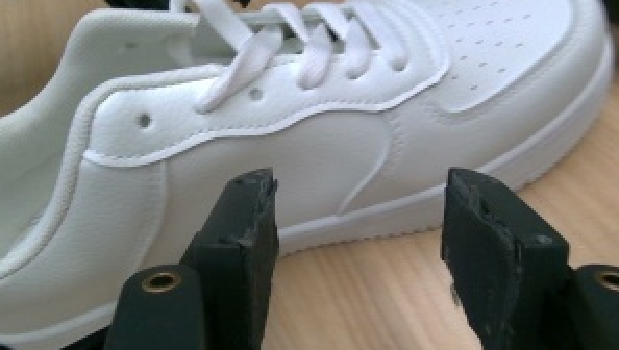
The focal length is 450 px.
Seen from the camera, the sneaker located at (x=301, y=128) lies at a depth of 136 mm.
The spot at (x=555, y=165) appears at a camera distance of 188 mm.
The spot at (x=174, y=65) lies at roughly 163 mm from the camera.
